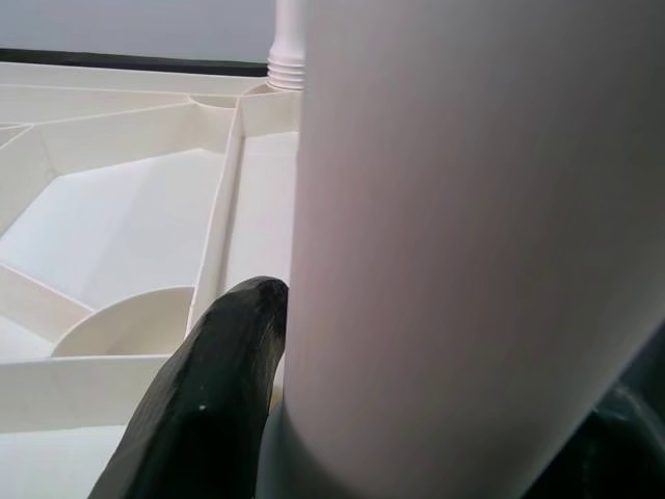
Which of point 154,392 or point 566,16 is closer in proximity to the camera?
point 566,16

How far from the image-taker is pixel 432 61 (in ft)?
0.14

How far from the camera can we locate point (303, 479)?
2.46 inches

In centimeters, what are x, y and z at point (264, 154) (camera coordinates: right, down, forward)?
(-4.7, -6.2, 29.4)

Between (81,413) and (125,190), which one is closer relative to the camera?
(81,413)

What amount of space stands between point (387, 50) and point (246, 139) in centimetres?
28.4

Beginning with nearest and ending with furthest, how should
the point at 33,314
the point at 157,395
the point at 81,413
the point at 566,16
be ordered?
the point at 566,16 < the point at 157,395 < the point at 81,413 < the point at 33,314

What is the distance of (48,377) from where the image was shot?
0.10 metres

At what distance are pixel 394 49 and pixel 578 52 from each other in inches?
0.68

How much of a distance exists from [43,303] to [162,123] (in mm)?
191

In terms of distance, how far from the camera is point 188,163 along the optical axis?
11.76 inches

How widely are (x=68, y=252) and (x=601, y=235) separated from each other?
8.92 inches

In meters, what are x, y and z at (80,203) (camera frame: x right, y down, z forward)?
(-0.149, -0.023, 0.249)

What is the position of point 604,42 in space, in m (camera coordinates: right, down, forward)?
(0.025, -0.018, 0.038)

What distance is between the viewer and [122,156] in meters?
0.29

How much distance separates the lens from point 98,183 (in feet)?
0.88

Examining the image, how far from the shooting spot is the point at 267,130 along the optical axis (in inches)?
12.67

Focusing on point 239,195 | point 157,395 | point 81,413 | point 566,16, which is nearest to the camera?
point 566,16

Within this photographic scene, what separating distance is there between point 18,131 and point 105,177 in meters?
0.07

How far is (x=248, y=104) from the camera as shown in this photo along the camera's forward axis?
32.1 centimetres

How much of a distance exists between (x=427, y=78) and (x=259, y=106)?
0.980ft

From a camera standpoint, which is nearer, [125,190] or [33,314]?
[33,314]

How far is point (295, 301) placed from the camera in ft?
0.20
